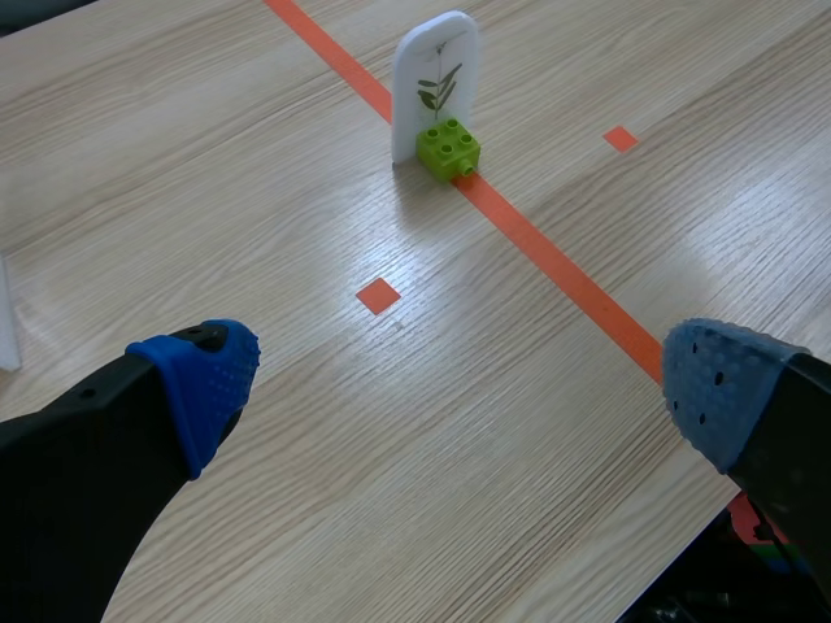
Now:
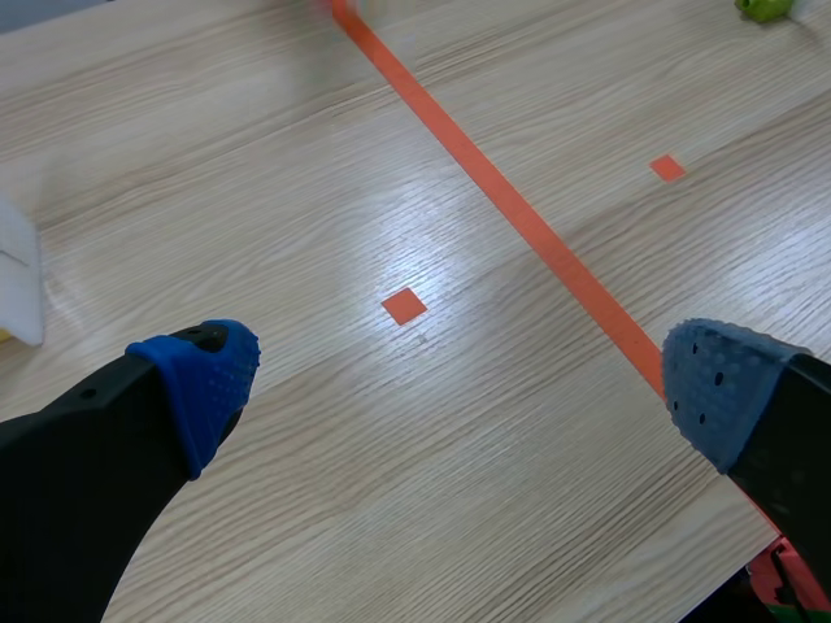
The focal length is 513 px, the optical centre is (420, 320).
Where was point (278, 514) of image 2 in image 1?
[274, 509]
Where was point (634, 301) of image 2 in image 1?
[600, 270]
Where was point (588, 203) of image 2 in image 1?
[548, 179]
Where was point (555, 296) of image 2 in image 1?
[523, 272]
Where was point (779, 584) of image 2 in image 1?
[757, 522]
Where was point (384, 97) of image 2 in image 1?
[340, 93]
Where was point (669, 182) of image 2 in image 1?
[623, 152]
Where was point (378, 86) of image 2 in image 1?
[333, 82]
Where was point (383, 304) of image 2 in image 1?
[357, 296]
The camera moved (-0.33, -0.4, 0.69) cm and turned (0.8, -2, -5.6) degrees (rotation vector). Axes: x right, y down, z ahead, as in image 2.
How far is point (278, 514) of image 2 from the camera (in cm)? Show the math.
Match in image 1: (274, 509)
Lens distortion: small
Corrected for the turn = (274, 509) rotated by (-0.8, 2, 5.6) degrees = (275, 501)
Disparity in y = 501 - 514 = -13 px
Pixels from centre = 501 - 320 = 181 px
Depth = (focal length * move down - pixels from centre * move ahead) / disparity = (513 * (-0.4) - 181 * 0.69) / (-13) = (-205.2 - 124.89) / (-13) = -330.09 / (-13) = 25.4 cm
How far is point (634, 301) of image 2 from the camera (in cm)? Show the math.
Match in image 1: (600, 270)
Lens distortion: small
Corrected for the turn = (600, 270) rotated by (-0.8, 2, 5.6) degrees = (624, 295)
Disparity in x = 624 - 634 = -10 px
Pixels from centre = 624 - 420 = 204 px
Depth = (focal length * move right - pixels from centre * move ahead) / disparity = (513 * (-0.33) - 204 * 0.69) / (-10) = (-169.29 - 140.76) / (-10) = -310.05 / (-10) = 31.0 cm
